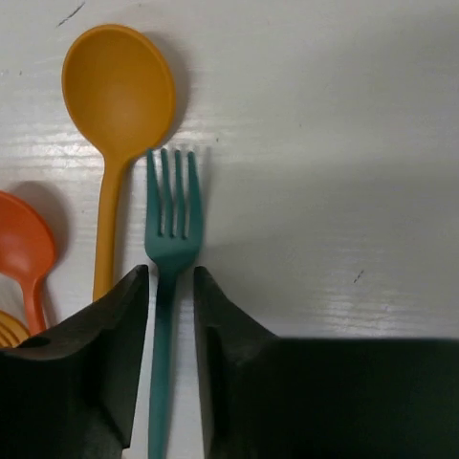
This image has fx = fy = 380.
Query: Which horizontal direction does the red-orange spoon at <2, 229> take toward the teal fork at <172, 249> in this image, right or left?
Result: right
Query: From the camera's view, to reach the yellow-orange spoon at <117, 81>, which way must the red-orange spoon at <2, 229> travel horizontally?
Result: right
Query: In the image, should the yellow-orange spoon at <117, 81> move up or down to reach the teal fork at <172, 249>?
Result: down
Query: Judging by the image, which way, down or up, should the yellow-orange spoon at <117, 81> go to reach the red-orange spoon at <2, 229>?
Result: down
